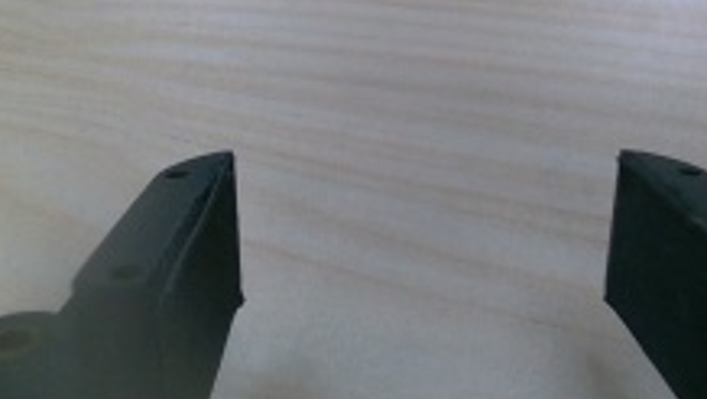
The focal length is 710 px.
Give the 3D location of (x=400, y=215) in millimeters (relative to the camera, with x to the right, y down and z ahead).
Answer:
(9, 3, 135)

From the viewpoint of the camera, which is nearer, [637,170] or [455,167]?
[637,170]

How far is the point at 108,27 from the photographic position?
17.0cm

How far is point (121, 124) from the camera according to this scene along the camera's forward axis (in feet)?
0.502

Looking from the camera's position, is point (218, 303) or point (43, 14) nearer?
point (218, 303)

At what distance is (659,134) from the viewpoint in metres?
0.141

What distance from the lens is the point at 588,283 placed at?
0.125m

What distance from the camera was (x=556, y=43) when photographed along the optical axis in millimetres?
156

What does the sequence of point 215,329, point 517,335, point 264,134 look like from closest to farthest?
point 215,329 → point 517,335 → point 264,134

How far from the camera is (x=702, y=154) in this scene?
5.43 inches

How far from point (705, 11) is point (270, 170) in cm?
10.6

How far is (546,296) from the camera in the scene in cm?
12.5

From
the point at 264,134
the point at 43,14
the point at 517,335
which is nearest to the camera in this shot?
the point at 517,335

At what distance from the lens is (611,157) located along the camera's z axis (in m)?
0.139

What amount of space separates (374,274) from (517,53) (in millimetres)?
62

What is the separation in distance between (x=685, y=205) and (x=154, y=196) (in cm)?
6.3

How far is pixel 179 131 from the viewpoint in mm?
151

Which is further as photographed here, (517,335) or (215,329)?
(517,335)

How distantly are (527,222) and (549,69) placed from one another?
0.039 m

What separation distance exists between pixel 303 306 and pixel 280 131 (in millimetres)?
40

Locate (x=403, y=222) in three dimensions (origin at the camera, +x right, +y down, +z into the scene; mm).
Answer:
(10, 4, 135)

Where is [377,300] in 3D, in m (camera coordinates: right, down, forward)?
(0.004, 0.018, 0.127)

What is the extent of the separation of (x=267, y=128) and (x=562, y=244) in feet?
0.212
